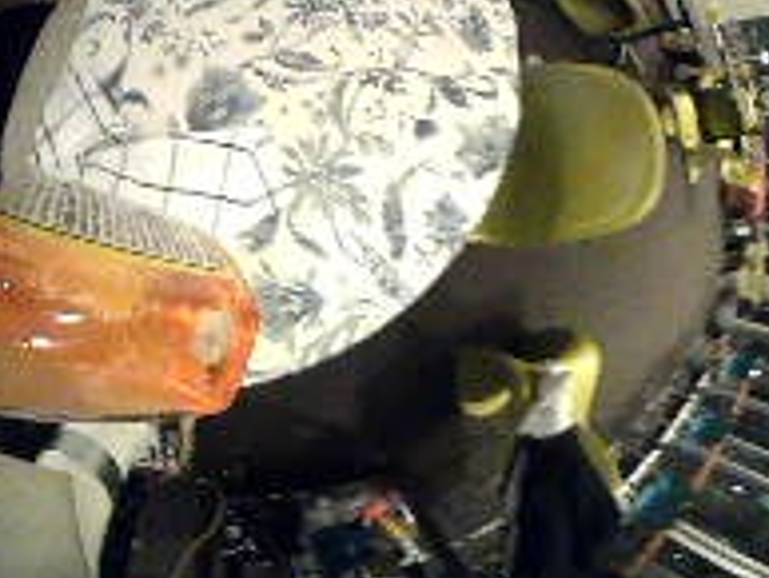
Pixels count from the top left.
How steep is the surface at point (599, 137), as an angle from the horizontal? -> 63 degrees
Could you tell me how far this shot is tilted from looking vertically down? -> 23 degrees
